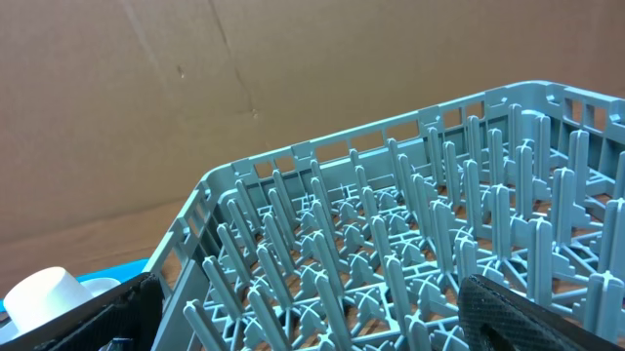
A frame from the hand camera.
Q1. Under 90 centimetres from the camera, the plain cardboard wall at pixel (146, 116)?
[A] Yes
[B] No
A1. [A]

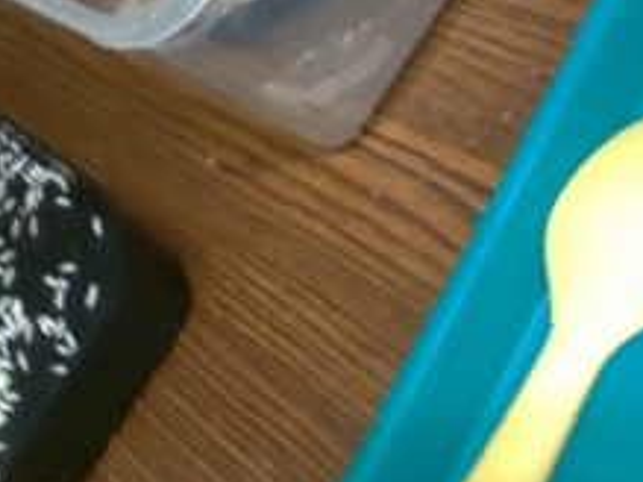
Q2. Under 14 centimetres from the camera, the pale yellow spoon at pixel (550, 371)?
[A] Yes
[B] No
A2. [B]

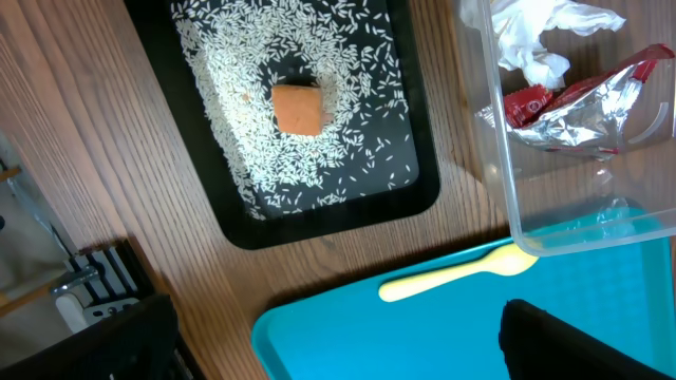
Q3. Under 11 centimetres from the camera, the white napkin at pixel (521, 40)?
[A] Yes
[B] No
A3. [B]

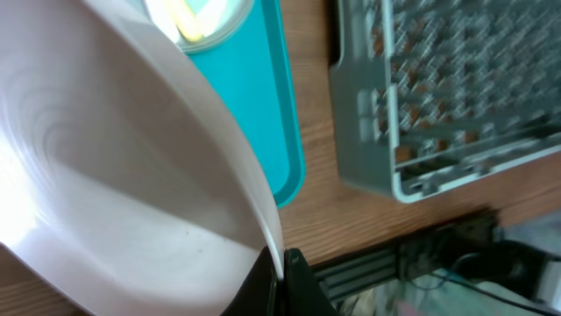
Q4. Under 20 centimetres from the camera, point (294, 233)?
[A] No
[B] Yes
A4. [A]

